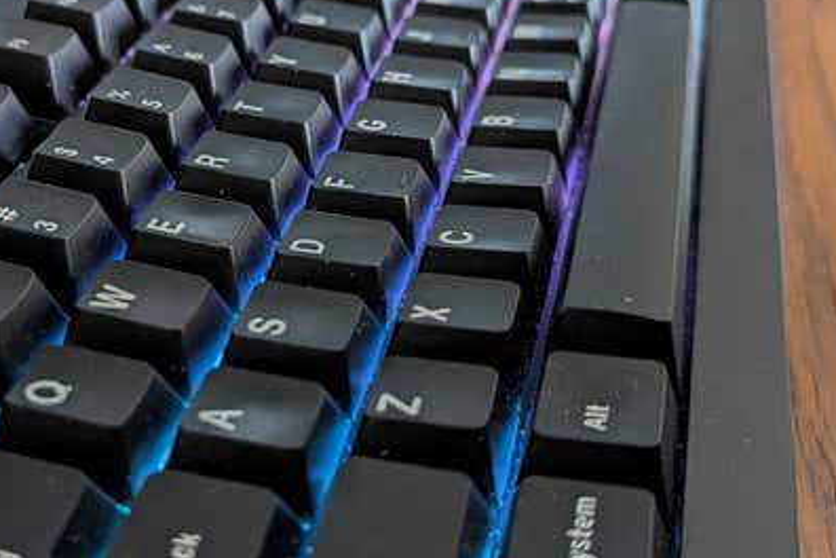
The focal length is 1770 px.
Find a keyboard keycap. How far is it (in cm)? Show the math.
Pixel: (659, 201)
Edge pixels: (621, 349), (659, 7)
Size in the image = √((659 − 621)² + (349 − 7)²) = 344 px
Actual size ≈ 5.0 cm
Distance = focal length × actual size ÷ size in the image = 1770 × 5.0 ÷ 344 = 25.7 cm
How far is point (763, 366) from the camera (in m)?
0.238
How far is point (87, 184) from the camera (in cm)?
24.9
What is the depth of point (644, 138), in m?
0.272
